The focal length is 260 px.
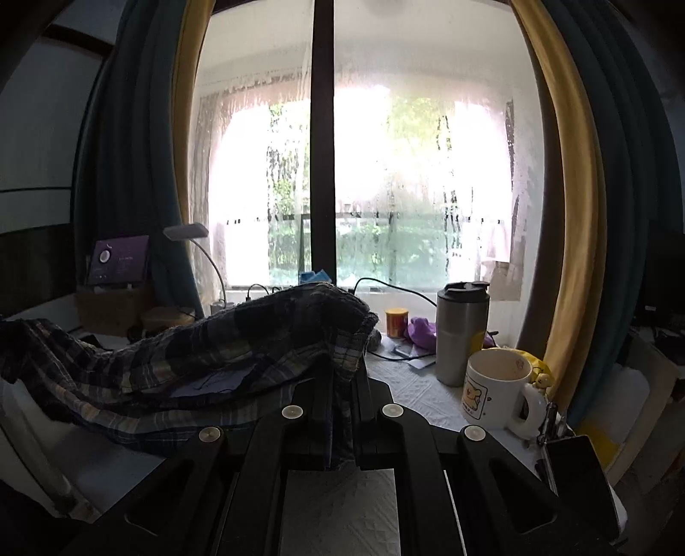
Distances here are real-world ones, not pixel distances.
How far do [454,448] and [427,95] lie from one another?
2.620 feet

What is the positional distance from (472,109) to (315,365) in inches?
31.40

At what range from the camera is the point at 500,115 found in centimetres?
53.0

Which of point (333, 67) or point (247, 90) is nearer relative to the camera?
point (333, 67)

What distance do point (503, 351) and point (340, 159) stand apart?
1.915 feet

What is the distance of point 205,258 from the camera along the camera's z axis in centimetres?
77.4

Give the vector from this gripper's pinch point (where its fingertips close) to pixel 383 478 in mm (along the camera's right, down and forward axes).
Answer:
(47, 167, 104)

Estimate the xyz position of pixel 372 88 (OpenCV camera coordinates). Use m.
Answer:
(0.089, -0.566, 0.566)

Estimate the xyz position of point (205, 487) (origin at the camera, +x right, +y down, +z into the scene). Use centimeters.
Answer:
(-3.1, 4.5, 4.3)

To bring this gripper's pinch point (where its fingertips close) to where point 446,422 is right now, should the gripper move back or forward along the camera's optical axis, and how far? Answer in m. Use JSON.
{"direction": "forward", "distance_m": 0.185}

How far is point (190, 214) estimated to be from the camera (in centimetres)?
68.0

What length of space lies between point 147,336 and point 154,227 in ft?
1.119

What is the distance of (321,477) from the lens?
24.1cm

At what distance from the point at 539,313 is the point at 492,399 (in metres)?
0.435

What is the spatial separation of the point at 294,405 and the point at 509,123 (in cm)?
86.2

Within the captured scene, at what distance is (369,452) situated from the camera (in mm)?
64

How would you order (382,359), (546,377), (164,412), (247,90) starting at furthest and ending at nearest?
(247,90) > (382,359) > (546,377) > (164,412)

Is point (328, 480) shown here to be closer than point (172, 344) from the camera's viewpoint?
No

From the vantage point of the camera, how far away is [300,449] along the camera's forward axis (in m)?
0.063

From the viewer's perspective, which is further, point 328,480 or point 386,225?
point 386,225

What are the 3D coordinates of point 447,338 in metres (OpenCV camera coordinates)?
(0.170, 0.073, 0.390)

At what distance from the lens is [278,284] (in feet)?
2.537

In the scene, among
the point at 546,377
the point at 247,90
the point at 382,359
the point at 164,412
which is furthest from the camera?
the point at 247,90

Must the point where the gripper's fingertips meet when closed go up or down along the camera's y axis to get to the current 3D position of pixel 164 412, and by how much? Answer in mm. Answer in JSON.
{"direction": "down", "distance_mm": 33}

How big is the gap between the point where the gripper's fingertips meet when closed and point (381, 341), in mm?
492

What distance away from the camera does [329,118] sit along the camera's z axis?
0.596m

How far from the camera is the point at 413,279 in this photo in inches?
27.11
